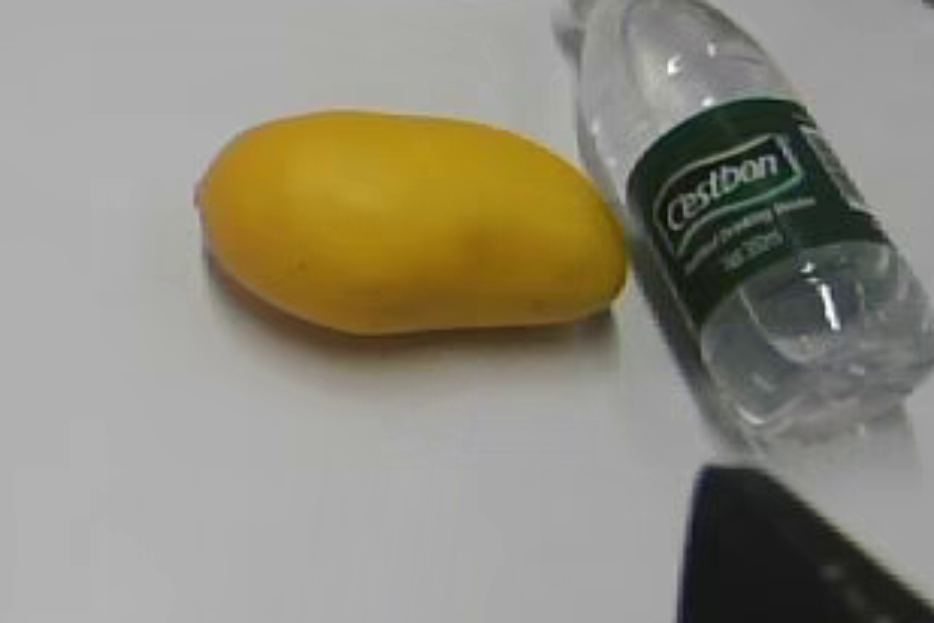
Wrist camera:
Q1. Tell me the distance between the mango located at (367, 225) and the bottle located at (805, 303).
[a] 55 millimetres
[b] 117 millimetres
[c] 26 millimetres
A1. b

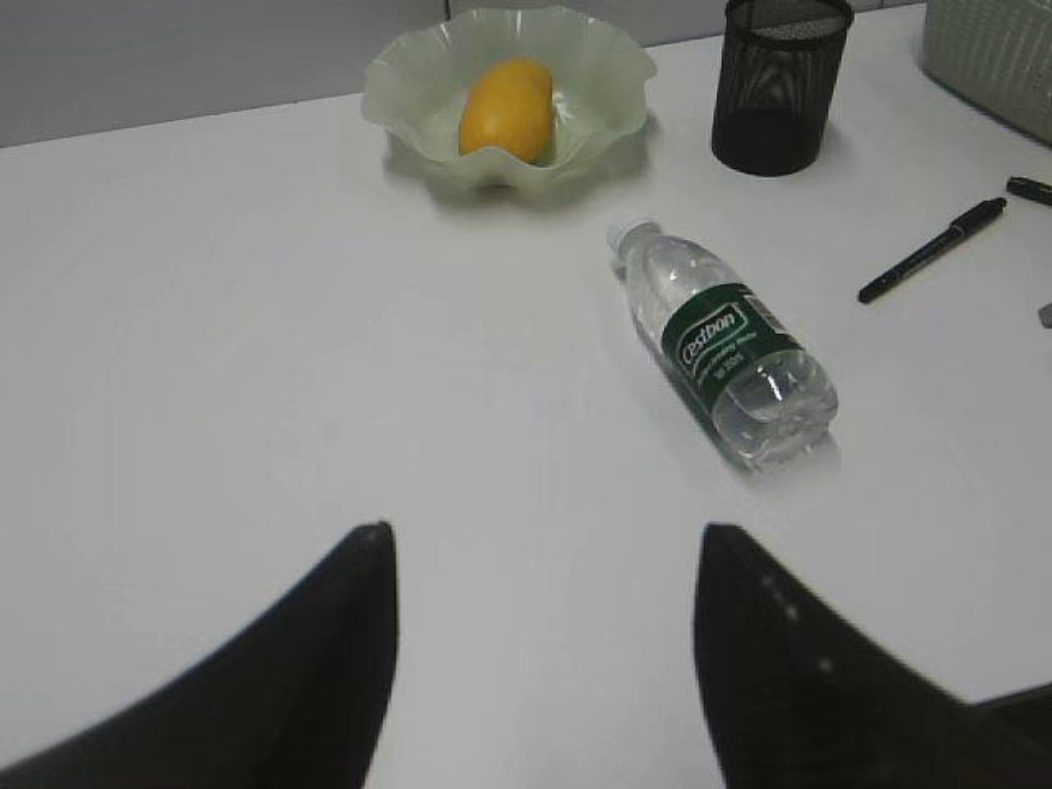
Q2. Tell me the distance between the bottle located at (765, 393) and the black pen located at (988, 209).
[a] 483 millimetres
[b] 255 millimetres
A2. b

